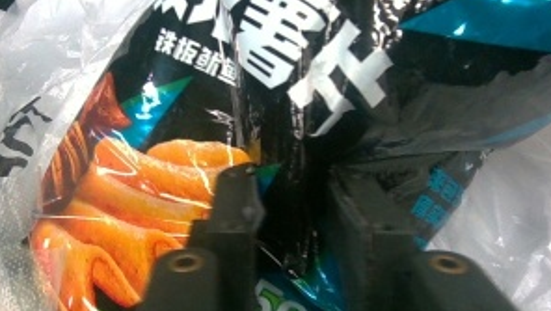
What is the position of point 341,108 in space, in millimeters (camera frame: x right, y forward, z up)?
(15, 92, 10)

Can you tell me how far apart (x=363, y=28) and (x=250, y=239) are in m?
0.051

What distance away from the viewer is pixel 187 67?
117mm

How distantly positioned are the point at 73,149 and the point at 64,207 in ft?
0.067

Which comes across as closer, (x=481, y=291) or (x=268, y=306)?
(x=481, y=291)

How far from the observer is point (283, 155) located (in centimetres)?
9.9

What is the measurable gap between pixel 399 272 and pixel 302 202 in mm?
32

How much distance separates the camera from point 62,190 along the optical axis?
0.131m

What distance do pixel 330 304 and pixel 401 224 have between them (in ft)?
0.114

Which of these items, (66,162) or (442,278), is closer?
(442,278)

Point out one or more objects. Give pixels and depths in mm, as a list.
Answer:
- chip bag (328, 75): 92 mm

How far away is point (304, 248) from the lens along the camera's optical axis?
0.104m

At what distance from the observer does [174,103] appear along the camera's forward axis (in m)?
0.120

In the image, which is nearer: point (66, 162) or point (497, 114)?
point (497, 114)

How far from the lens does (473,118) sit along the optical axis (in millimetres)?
100

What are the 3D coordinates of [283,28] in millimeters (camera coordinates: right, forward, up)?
(2, 95, 29)

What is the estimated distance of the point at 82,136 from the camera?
0.134 m

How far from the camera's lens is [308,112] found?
0.094 metres
